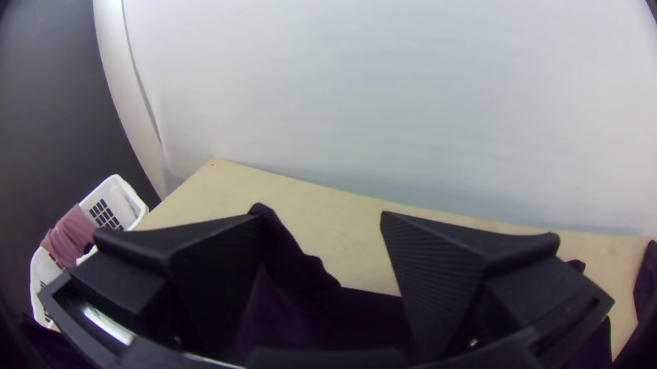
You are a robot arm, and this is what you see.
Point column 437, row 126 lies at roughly 0.299 m from the camera.
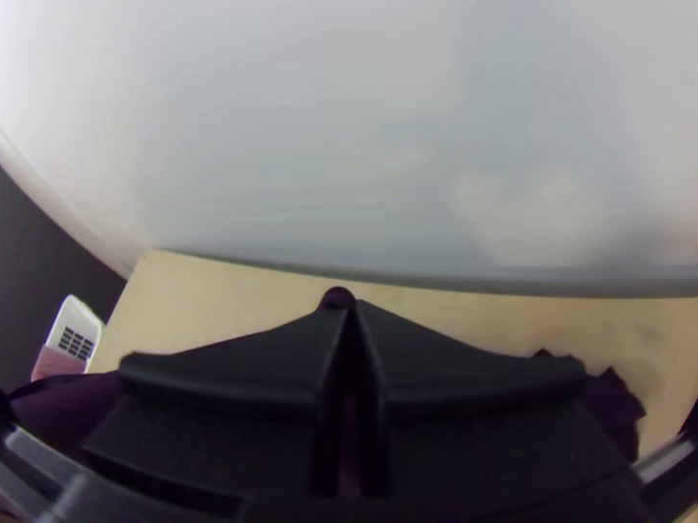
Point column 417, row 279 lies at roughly 0.433 m from the camera.
